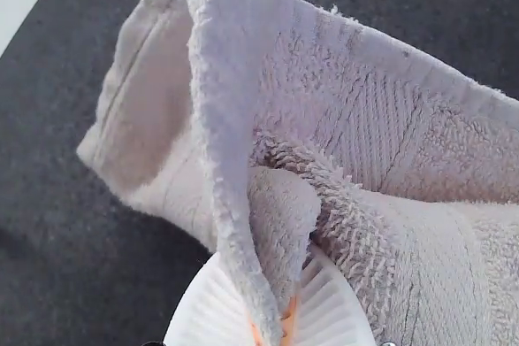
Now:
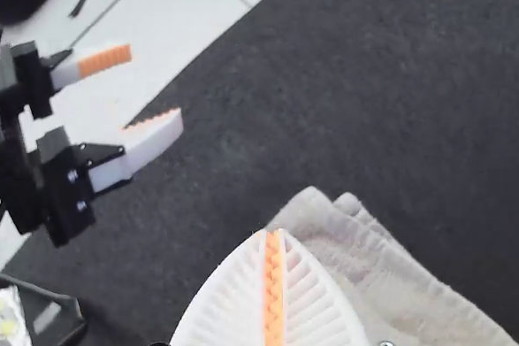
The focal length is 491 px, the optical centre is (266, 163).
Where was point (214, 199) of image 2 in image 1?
[75, 71]
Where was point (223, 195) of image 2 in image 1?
[82, 63]
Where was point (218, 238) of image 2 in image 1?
[79, 103]
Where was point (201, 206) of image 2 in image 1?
[64, 82]
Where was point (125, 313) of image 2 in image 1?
[6, 215]
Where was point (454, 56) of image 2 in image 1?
out of view
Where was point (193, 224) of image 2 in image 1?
[57, 100]
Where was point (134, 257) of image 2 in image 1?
[11, 156]
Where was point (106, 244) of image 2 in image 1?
out of view
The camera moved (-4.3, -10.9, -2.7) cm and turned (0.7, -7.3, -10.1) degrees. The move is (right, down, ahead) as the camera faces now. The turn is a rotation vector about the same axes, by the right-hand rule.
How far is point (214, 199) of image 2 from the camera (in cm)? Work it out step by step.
In image 1: (75, 71)
Lens distortion: too large to triangulate
Depth ≈ 36.3 cm
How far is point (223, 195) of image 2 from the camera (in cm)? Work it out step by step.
In image 1: (82, 63)
Lens distortion: too large to triangulate
Depth ≈ 36.0 cm
